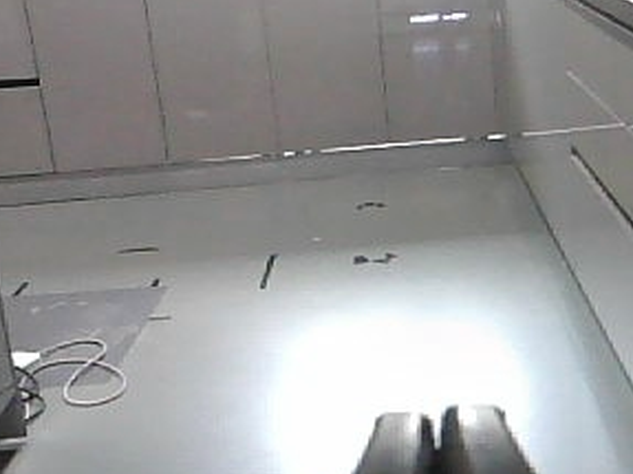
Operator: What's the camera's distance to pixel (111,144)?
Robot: 397.4 centimeters
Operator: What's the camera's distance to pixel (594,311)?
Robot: 241.0 centimeters
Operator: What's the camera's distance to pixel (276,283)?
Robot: 296.7 centimeters
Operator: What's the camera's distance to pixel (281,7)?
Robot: 380.4 centimeters
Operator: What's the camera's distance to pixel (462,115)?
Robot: 390.6 centimeters
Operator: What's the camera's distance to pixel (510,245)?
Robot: 304.6 centimeters
